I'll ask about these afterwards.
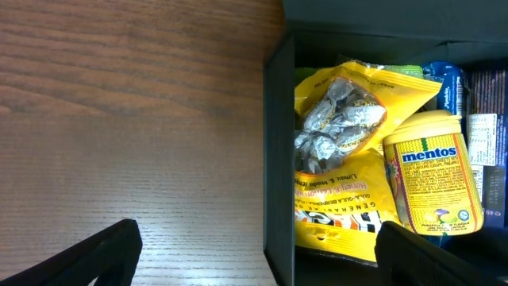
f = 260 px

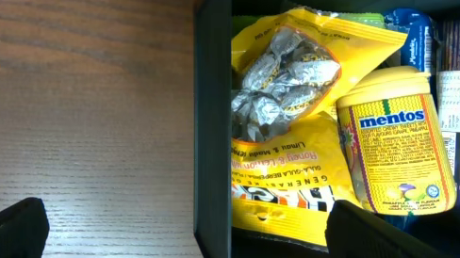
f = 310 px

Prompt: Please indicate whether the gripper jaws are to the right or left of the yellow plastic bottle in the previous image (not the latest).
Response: left

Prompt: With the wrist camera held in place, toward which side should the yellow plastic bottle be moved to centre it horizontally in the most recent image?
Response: left

